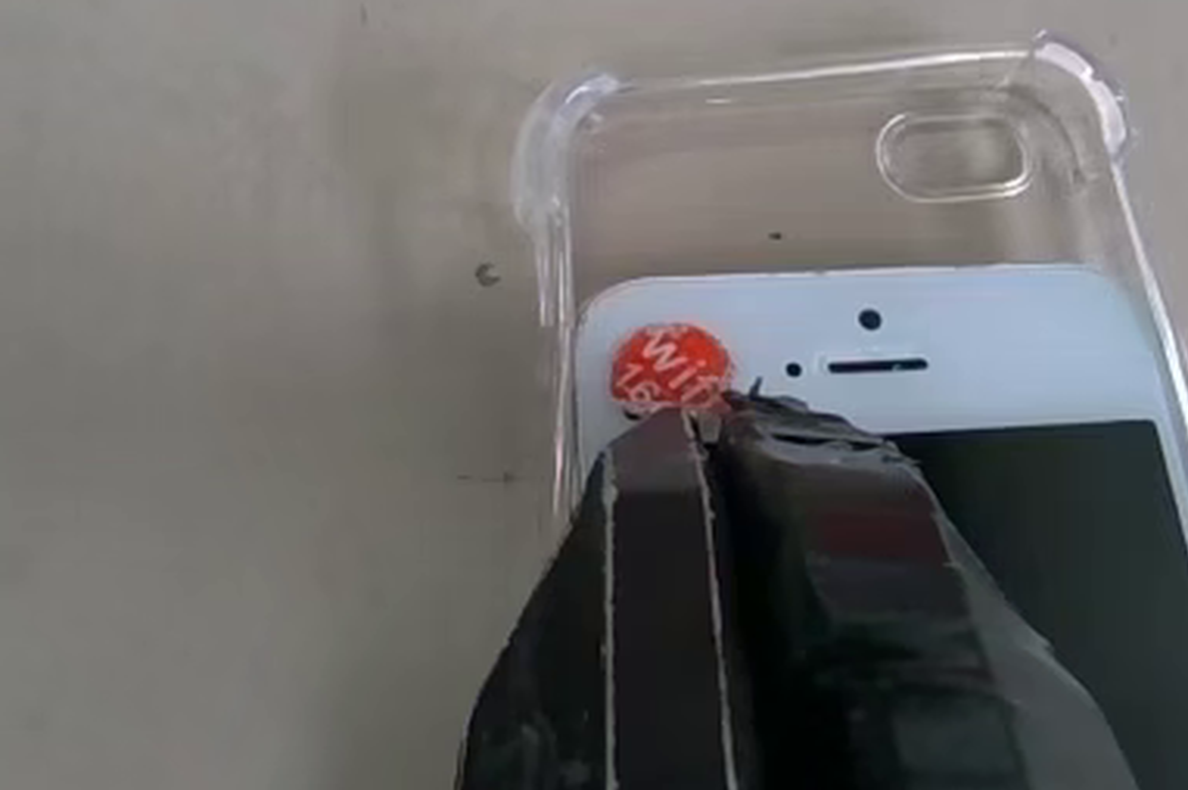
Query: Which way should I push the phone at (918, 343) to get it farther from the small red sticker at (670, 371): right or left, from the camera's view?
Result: Right
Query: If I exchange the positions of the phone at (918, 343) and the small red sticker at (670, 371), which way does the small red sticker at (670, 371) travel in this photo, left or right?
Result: Right
